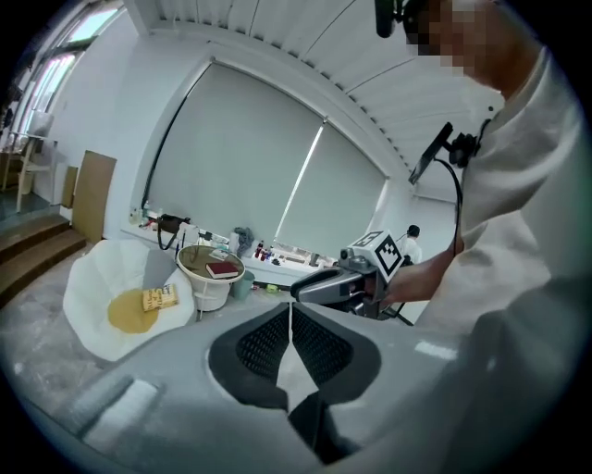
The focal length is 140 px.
Comparing how far the spot at pixel (280, 206) and the spot at pixel (337, 301) are from the camera, the nearer is the spot at pixel (337, 301).
Given the spot at pixel (240, 136) and the spot at pixel (302, 240), the farther one from the lens is the spot at pixel (302, 240).
Relative to the camera, the spot at pixel (289, 280) sits at a depth of 1.94 meters.
Looking through the camera, the spot at pixel (386, 218) is about 2.40 meters away.
The spot at pixel (181, 142) lies at a distance from the spot at pixel (386, 218) of about 3.37 meters.
The spot at pixel (181, 142) appears at a camera distance of 1.15 meters.
